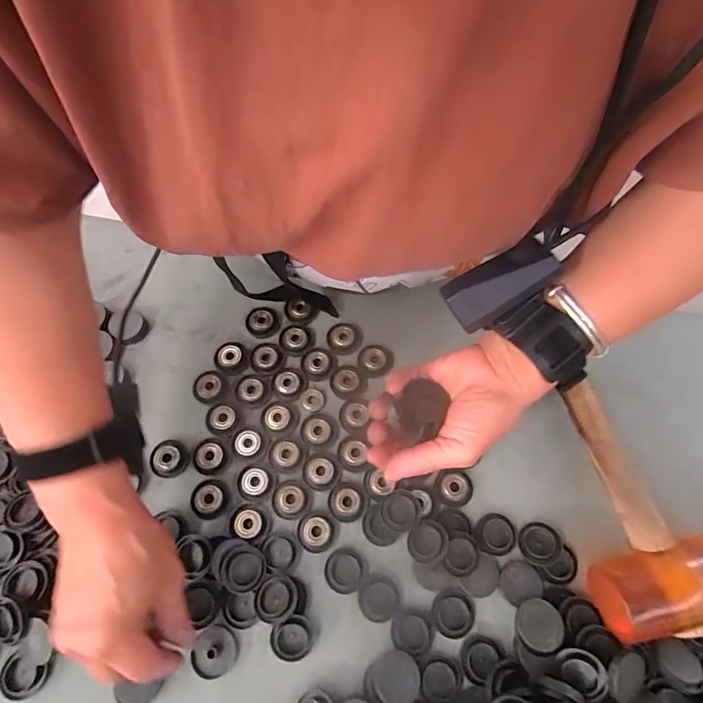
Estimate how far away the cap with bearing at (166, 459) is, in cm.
38.5
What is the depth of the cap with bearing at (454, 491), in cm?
37.8
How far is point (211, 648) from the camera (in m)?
0.329
